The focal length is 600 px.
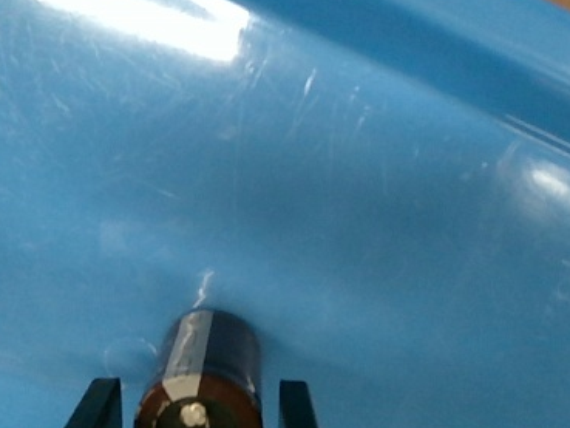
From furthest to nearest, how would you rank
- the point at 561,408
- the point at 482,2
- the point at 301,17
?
the point at 561,408, the point at 301,17, the point at 482,2

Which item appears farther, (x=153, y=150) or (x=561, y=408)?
(x=561, y=408)

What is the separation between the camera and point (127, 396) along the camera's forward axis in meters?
0.18

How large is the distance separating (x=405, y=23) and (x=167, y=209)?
80 mm

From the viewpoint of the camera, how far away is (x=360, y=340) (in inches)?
7.08

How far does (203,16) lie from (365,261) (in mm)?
82

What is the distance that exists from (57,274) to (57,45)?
0.07 m

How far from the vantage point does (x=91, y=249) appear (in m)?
0.17

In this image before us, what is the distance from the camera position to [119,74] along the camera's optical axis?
16.2cm

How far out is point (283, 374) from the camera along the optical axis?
0.594 ft

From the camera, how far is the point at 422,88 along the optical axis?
16.5 centimetres

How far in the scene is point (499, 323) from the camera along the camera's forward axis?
0.18m

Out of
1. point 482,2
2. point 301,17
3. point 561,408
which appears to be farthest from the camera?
point 561,408

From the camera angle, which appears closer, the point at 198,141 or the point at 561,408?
the point at 198,141

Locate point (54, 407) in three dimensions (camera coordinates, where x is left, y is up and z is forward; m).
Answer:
(0.071, -0.060, 0.180)

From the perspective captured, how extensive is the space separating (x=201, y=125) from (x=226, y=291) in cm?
4.8

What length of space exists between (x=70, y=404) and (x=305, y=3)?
13.6 cm

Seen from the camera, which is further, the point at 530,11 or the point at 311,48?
the point at 311,48

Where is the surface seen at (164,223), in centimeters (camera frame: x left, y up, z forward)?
(3.5, -0.3, 17.0)

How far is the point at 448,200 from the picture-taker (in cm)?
17.2

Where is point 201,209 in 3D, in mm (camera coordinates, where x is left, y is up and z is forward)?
(24, 1, 170)

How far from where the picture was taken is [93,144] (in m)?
0.17

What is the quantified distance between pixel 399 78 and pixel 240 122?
4.5 centimetres
